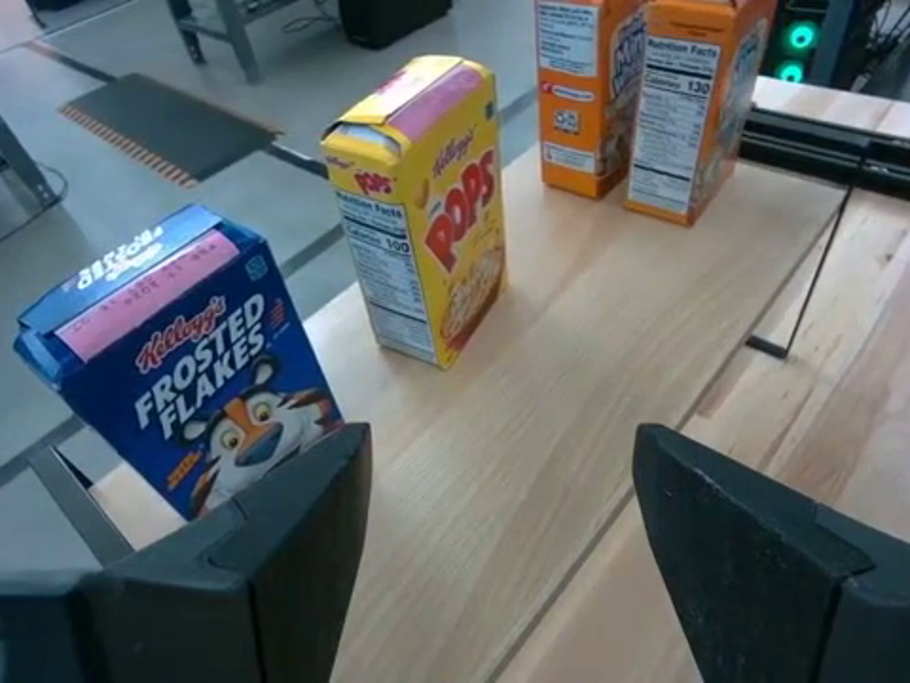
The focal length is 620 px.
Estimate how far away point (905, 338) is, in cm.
46.3
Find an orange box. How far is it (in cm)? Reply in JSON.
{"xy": [706, 44], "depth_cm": 28.4}
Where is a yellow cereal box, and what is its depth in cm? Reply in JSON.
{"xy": [410, 143], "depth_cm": 22.6}
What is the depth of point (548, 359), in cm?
30.3
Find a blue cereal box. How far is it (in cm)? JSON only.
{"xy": [162, 340], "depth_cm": 18.1}
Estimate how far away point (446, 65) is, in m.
0.252
